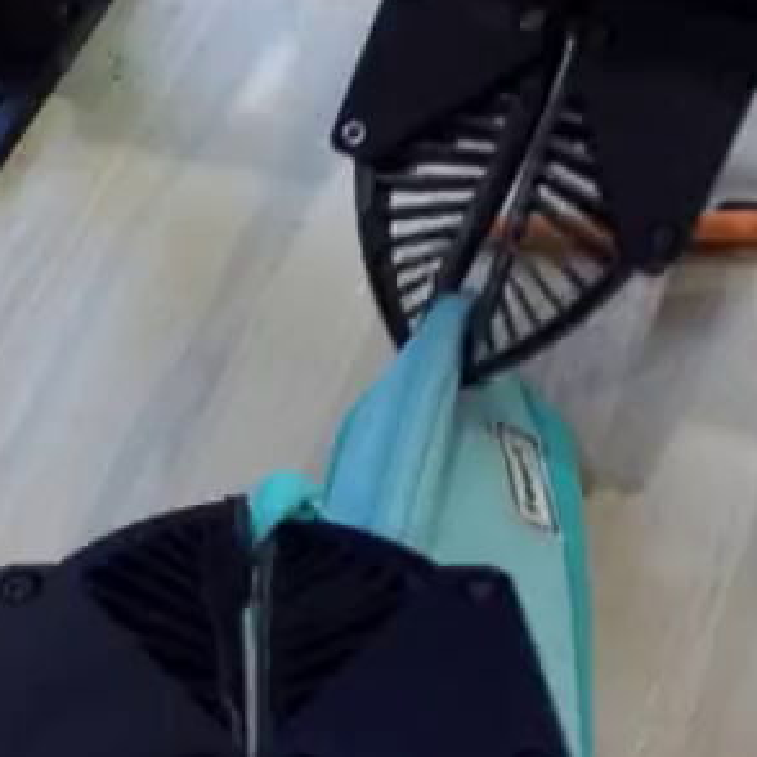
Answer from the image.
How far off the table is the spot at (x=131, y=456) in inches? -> roughly 0.0 inches
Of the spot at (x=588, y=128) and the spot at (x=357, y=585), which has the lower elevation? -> the spot at (x=588, y=128)
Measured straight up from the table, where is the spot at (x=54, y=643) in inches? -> roughly 7.7 inches
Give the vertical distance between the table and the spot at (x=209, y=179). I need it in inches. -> roughly 0.0 inches
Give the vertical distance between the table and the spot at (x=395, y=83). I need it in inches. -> roughly 5.1 inches
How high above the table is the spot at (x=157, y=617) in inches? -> roughly 7.3 inches
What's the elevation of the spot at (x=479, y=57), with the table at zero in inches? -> roughly 5.2 inches
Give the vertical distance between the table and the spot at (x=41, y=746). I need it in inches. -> roughly 8.0 inches
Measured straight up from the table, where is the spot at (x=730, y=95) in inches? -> roughly 5.1 inches
